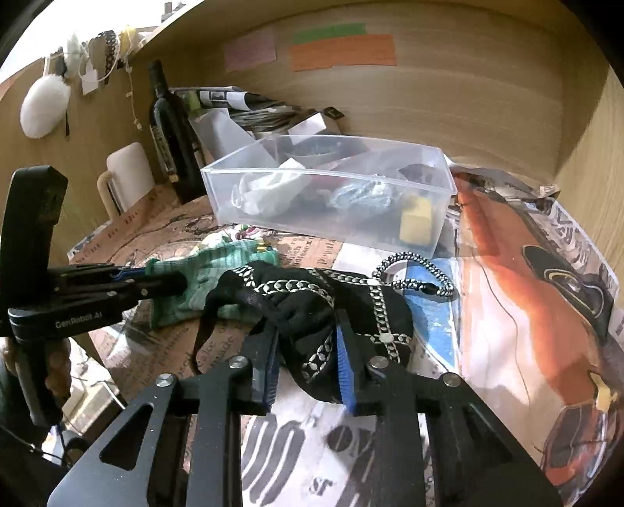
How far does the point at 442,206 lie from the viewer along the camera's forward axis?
0.168 metres

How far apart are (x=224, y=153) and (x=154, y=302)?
1.003ft

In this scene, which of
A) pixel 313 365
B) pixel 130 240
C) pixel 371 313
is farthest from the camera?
pixel 130 240

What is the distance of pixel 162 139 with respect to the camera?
324 millimetres

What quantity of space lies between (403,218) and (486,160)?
29.2 centimetres

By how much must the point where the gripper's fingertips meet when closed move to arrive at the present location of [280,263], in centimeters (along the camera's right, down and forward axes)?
(-2.6, -3.2, 9.6)

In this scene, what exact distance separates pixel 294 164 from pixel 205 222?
0.488 feet

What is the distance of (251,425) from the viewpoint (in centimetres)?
10.9

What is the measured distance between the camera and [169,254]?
25.5 centimetres

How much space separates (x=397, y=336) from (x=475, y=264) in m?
0.139

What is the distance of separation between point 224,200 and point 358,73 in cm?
32.8

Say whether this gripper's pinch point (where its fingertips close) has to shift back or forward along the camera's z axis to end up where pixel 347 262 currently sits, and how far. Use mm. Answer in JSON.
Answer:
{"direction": "forward", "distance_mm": 84}

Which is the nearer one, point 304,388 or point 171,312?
point 304,388

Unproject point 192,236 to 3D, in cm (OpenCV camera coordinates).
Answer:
(-14.7, -2.9, 28.5)

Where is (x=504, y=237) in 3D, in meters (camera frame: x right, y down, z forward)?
(0.238, -0.026, 0.216)

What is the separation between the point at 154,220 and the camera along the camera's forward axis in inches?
14.19

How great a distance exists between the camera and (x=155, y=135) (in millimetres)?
324

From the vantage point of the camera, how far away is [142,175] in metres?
0.358

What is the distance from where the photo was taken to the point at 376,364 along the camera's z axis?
76 millimetres

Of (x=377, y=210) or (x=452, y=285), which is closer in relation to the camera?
(x=452, y=285)

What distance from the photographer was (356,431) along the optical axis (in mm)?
98

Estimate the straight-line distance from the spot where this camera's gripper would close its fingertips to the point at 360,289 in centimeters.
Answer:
3.9

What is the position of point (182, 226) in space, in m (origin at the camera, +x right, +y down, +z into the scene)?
(-0.177, -0.047, 0.311)

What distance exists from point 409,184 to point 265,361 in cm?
16.1

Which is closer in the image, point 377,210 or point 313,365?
point 313,365

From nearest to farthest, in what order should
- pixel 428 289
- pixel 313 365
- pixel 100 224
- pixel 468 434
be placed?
pixel 468 434 < pixel 313 365 < pixel 428 289 < pixel 100 224

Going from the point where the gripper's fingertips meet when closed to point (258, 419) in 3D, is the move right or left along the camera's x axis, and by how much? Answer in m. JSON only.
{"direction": "left", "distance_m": 0.028}
